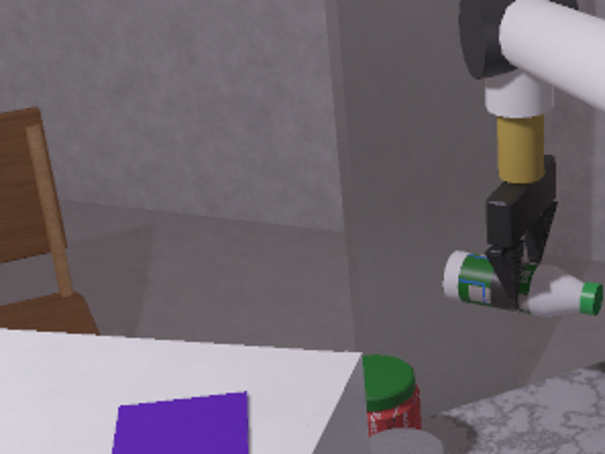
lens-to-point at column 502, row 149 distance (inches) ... 41.5
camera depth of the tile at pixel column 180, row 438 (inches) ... 29.0
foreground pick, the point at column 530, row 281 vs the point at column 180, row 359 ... point at column 180, row 359
